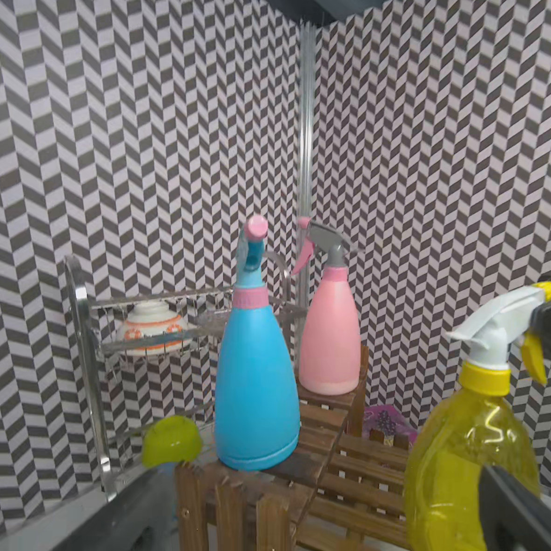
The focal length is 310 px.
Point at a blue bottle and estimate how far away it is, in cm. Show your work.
Location: (255, 396)
Edges: (257, 215), (257, 470)
Size in the image = 470 - 215 = 255 px
True size ≈ 20.7 cm
Distance from the camera = focal length × true size / size in the image = 310 × 20.7 / 255 = 25.2 cm
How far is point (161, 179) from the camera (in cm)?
61.6
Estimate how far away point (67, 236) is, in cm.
51.8
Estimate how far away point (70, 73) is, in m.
0.486
